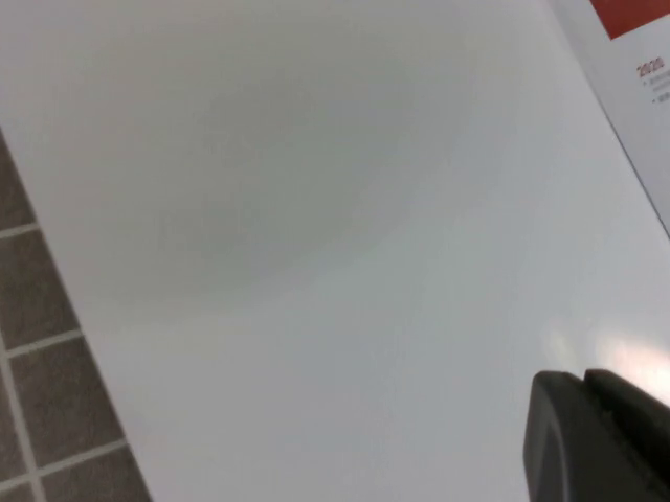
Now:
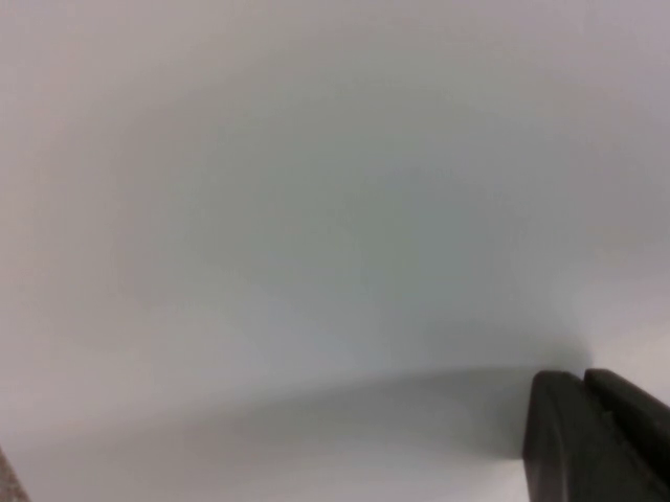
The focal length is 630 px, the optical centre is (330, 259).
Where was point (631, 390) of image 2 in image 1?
on the gripper
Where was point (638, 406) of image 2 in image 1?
on the gripper
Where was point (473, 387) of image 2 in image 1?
[359, 381]
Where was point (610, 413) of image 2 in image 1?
on the gripper
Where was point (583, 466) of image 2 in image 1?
on the gripper
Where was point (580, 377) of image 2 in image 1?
on the gripper
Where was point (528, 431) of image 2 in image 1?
on the gripper
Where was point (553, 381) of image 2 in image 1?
on the gripper
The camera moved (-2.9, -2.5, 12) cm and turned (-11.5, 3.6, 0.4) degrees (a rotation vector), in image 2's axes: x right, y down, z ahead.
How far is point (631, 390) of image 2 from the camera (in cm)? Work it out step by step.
Same point in image 1: it moves with the camera, so can't triangulate
Depth by eye ≈ 10.0 cm
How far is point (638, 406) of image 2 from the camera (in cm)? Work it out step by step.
Same point in image 1: it moves with the camera, so can't triangulate
Depth by eye ≈ 9.4 cm
